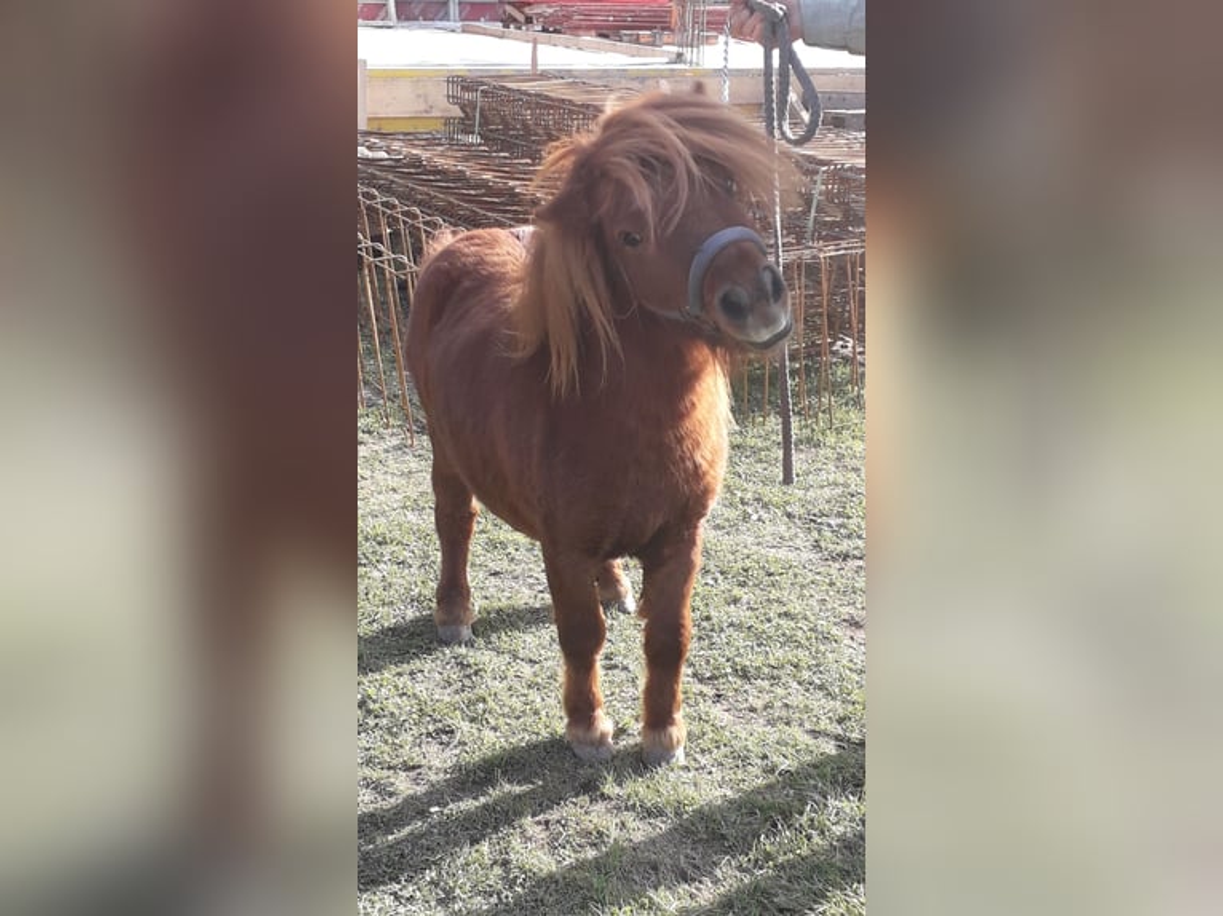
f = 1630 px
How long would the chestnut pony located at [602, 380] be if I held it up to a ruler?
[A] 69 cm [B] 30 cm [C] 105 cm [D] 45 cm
[C] 105 cm
